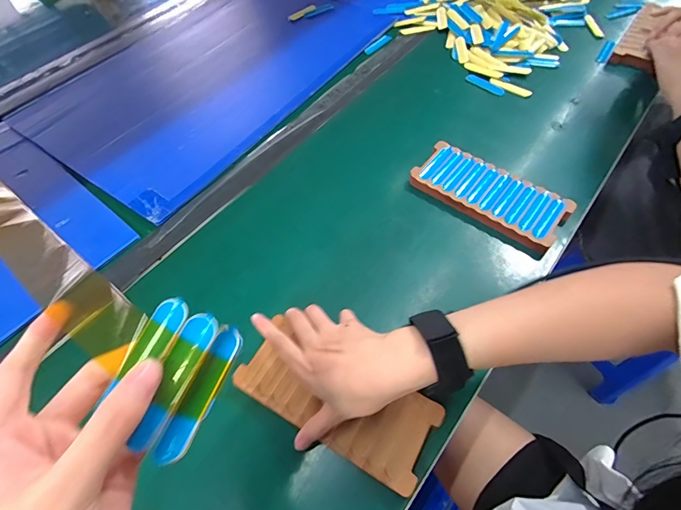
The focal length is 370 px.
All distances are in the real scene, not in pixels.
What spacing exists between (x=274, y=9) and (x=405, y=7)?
0.258 meters

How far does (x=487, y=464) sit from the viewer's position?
485 mm

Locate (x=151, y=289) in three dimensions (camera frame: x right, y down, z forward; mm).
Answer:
(-205, 38, 396)

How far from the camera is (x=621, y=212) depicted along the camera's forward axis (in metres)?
0.603

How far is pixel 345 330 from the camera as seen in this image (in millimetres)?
300

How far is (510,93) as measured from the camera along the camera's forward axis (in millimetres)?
544

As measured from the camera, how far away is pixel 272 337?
314 millimetres

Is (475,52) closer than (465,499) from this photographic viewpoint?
No

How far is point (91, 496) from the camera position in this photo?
0.427 ft

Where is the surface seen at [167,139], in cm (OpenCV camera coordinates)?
(-25.6, -17.1, 54.0)

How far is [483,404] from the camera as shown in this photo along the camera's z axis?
0.541m

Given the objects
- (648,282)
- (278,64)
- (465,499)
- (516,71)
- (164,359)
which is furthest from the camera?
(278,64)

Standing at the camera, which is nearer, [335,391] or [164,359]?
[164,359]

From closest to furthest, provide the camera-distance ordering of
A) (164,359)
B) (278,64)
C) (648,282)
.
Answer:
(164,359) < (648,282) < (278,64)

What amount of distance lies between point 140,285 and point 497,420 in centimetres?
50.5

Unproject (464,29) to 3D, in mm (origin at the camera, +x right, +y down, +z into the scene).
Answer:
(211, -385, 622)

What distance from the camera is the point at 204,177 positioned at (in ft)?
1.592

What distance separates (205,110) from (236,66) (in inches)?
4.85

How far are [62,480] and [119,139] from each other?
551mm

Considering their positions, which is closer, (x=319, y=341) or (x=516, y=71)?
(x=319, y=341)

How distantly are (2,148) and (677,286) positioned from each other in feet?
2.643

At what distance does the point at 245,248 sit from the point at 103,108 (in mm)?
390

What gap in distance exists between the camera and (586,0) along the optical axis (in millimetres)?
643
